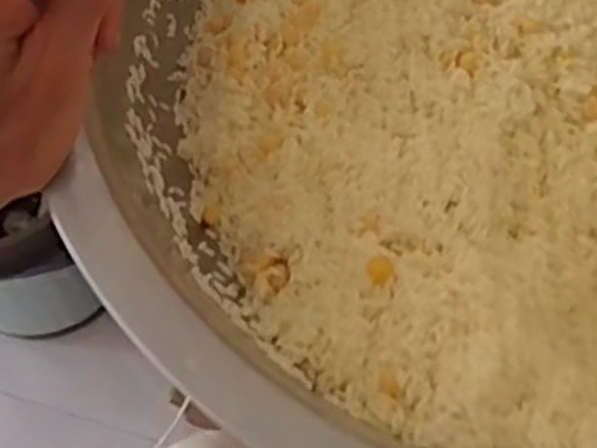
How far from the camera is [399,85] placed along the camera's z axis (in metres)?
0.383

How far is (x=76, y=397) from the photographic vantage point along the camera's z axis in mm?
839

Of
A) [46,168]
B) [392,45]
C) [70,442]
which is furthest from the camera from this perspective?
[70,442]

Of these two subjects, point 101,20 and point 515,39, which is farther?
point 515,39

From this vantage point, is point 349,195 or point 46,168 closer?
point 46,168

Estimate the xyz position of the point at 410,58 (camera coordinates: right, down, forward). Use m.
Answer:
(0.049, -0.074, 0.385)

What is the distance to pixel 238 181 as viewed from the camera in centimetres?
36.7

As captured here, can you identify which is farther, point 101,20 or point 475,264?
point 475,264

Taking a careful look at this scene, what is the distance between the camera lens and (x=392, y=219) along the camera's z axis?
13.42 inches

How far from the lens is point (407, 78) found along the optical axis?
0.382 meters

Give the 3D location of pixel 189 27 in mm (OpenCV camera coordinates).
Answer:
(-54, -96, 411)

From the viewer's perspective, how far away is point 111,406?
85.2cm

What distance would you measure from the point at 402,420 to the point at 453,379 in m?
0.022

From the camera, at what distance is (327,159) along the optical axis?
35.8 centimetres

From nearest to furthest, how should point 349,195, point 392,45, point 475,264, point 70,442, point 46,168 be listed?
point 46,168
point 475,264
point 349,195
point 392,45
point 70,442

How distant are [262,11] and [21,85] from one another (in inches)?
6.51

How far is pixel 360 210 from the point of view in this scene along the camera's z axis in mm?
343

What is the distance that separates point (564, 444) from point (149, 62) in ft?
0.748

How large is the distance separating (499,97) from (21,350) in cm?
58.5

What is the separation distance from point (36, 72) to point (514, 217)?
8.00 inches

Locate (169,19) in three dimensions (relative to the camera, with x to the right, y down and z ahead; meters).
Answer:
(-0.061, -0.097, 0.400)

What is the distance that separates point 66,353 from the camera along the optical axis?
0.831 m

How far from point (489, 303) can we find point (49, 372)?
2.010 ft
